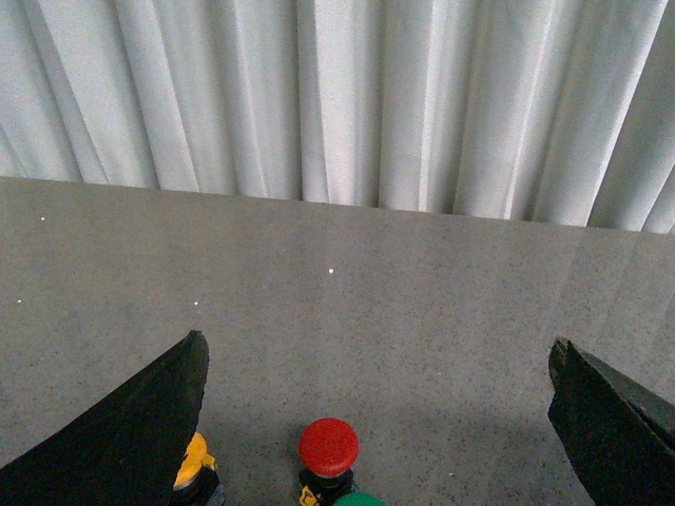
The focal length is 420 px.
(1) By how much should the gripper move forward to bring its tips level with the red button at 328,448? I need it in inches. Round it. Say it as you would aloud.
Solution: Four inches.
(2) By how much should the gripper move forward to bring its tips level with the yellow button at 192,462? I need it in inches. Round it. Say it as you would aloud.
Solution: Three inches.
(3) Say whether the arm needs to shift left or right to align with the yellow button at 192,462.
Solution: Left.
